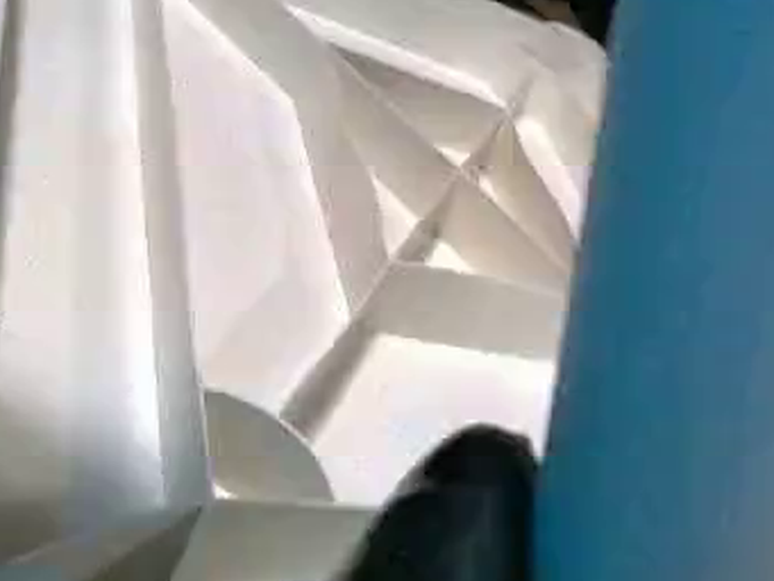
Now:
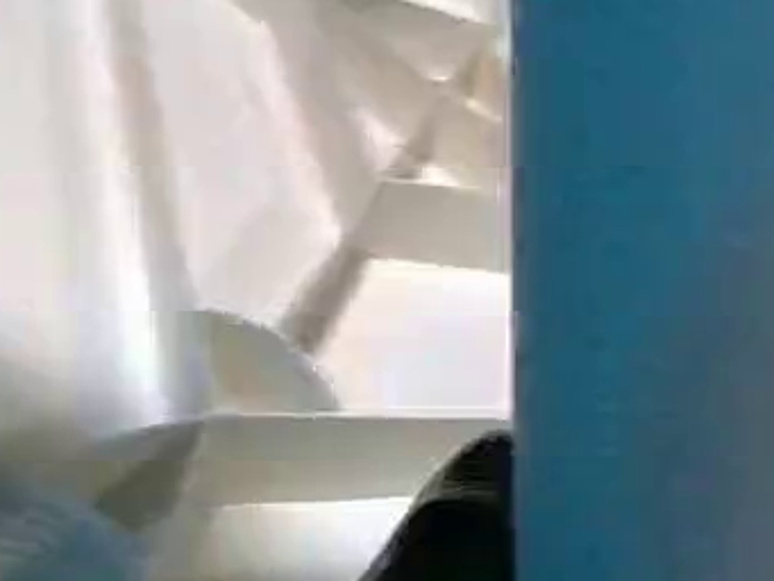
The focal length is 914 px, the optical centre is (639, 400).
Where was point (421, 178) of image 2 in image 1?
[431, 260]
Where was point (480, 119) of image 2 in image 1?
[491, 201]
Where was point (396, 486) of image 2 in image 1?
hidden
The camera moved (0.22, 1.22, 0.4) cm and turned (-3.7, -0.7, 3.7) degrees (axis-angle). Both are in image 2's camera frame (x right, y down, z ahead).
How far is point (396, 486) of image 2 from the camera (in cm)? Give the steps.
Same point in image 1: hidden, so can't triangulate
Estimated depth ≈ 23.3 cm
